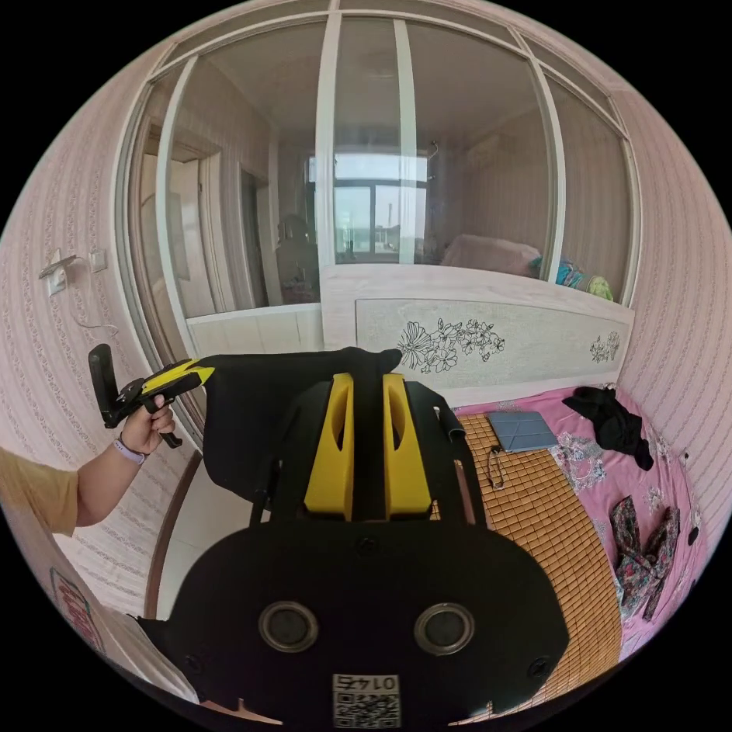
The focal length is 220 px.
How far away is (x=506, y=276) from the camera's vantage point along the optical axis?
1.809 ft

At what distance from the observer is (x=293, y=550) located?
40mm

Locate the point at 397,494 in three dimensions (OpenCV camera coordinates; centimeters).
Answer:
(0.9, 3.9, 5.9)

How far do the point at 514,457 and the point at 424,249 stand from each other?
0.62 meters

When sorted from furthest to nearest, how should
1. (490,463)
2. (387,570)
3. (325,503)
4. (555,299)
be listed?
(555,299) → (490,463) → (325,503) → (387,570)

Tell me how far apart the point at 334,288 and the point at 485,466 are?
2.023 feet

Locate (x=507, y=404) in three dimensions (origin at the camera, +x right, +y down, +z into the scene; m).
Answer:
(0.471, 0.123, 0.630)

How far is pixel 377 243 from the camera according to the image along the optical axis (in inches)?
21.36

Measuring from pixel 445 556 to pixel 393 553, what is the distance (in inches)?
0.50

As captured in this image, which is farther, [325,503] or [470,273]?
[470,273]

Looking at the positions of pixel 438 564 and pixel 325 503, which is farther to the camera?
pixel 325 503

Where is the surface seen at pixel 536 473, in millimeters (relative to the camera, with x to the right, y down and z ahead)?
(450, 277, 423)

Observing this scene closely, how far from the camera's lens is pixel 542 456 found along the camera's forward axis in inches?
18.10

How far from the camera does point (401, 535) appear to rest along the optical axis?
0.04m

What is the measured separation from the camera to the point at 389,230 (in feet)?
1.74

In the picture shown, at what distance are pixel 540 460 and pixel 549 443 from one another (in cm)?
8.3

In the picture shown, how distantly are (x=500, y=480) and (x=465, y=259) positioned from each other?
605 mm

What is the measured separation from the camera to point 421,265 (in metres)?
0.54

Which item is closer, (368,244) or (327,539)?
(327,539)

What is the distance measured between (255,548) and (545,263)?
900mm

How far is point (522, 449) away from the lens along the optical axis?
0.49m

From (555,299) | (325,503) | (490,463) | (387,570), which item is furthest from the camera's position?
(555,299)

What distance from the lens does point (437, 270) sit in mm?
549
